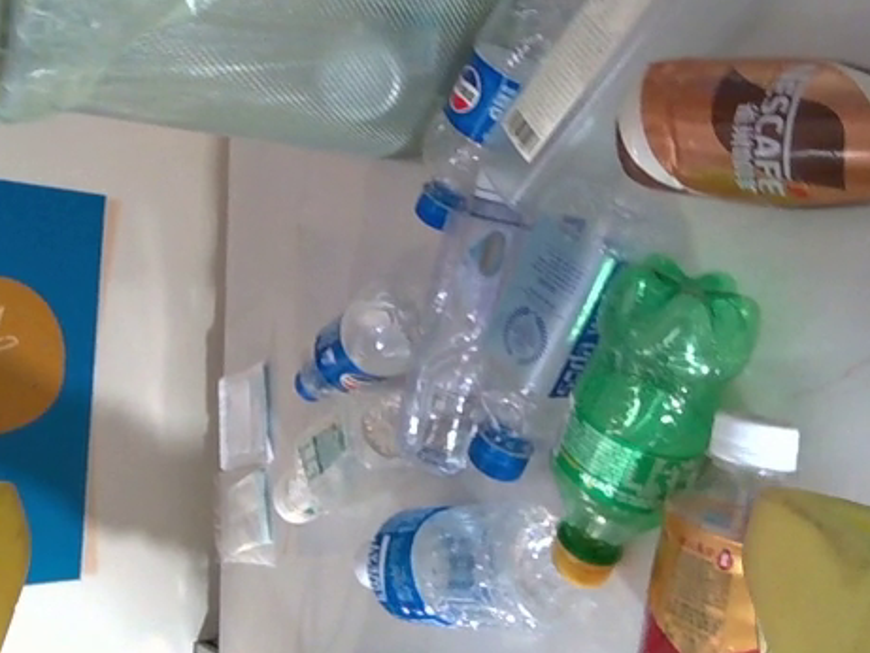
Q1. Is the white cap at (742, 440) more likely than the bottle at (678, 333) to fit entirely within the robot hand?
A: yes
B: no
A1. A

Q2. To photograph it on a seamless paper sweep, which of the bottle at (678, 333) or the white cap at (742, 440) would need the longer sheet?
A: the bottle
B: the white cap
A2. A

